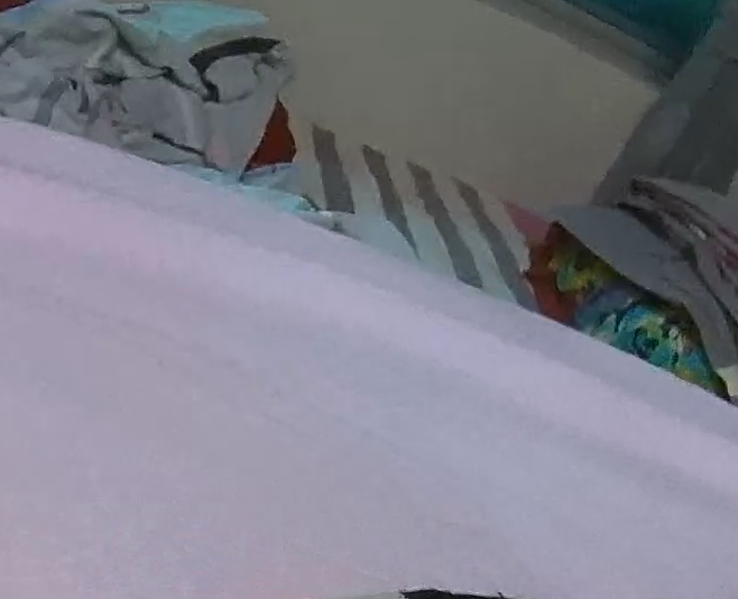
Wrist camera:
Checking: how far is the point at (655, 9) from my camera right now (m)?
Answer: 1.680 meters
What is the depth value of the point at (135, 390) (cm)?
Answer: 20.4 centimeters
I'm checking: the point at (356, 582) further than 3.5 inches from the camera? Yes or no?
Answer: yes
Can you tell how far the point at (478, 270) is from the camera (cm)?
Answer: 126.9 centimeters
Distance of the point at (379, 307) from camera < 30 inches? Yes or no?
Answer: yes
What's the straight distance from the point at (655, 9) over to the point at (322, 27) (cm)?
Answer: 72.9 centimeters
